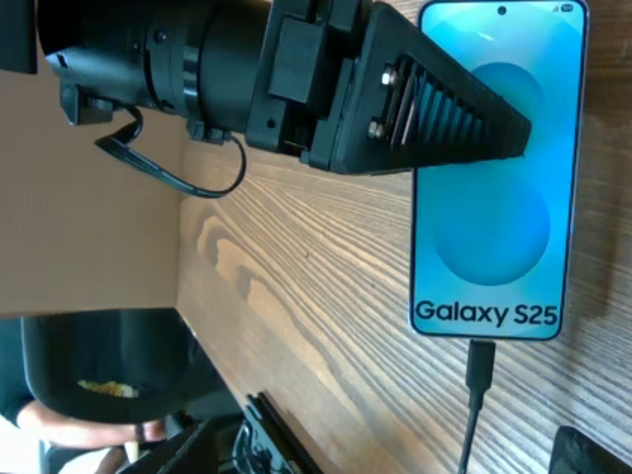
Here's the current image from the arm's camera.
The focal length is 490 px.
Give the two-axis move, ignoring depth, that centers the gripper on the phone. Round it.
Jog 5 cm right and 1 cm up.
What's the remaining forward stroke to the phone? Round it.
13 cm from the fingertips.
